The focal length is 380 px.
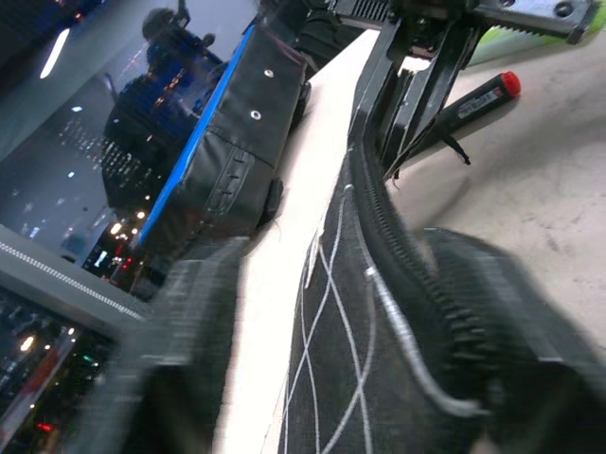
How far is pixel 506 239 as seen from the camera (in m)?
0.181

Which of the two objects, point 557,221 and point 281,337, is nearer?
point 557,221

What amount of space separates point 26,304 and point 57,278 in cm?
13.7

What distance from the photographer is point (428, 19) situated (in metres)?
0.170

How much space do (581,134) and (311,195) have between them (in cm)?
26.3

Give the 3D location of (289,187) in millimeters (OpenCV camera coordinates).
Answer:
(-17, -54, 478)

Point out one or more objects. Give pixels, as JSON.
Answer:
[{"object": "fabric", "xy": [350, 322]}]

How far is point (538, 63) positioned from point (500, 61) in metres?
0.039

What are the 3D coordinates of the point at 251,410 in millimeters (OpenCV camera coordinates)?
(-36, 127, 264)

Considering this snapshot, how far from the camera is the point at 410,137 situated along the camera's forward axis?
0.175m

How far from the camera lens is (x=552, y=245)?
0.525ft

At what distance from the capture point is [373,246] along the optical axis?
3.72 inches

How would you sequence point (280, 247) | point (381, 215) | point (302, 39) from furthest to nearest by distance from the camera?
point (302, 39), point (280, 247), point (381, 215)

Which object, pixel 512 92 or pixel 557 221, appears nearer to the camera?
pixel 557 221

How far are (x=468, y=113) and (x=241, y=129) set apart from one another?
0.900ft

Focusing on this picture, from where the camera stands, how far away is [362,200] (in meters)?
0.111

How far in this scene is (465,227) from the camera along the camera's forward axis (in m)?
0.205

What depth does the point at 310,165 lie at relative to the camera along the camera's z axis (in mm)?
467
